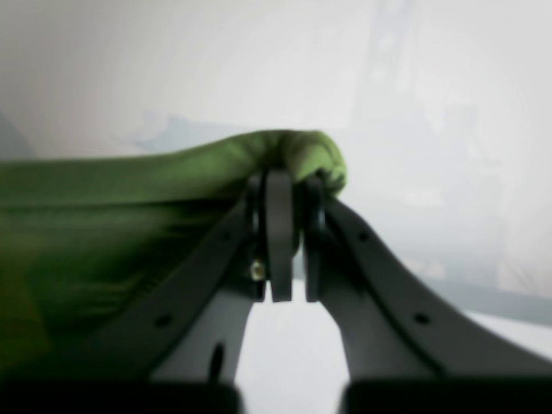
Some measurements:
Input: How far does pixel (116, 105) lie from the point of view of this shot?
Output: Approximately 0.580 m.
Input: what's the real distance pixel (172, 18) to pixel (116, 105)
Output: Estimated: 0.193 m.
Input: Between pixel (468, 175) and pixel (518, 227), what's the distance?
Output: Straight line: 0.147 m.
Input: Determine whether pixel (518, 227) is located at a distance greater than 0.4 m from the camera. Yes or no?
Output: Yes
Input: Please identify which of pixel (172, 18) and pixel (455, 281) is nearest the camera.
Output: Pixel (172, 18), by the look of it.
